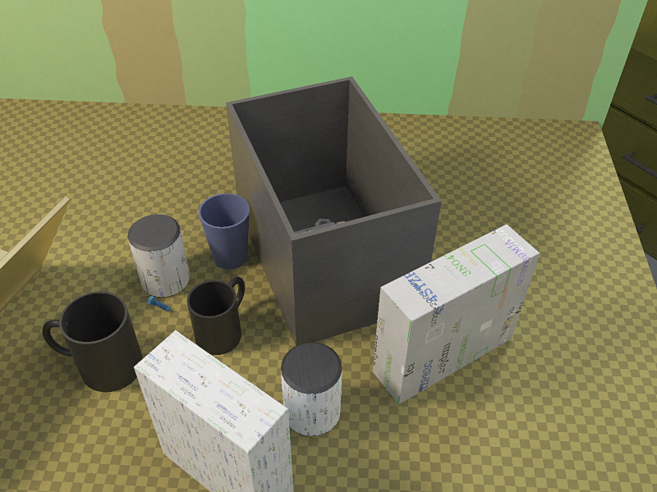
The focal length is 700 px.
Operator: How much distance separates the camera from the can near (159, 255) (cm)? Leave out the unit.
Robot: 99.1
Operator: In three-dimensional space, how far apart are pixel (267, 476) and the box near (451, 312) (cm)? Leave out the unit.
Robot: 28.7
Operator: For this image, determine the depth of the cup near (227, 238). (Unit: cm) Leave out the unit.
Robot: 103.8
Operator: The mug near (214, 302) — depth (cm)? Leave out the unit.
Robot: 100.5
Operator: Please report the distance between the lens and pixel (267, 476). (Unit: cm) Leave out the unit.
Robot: 75.3
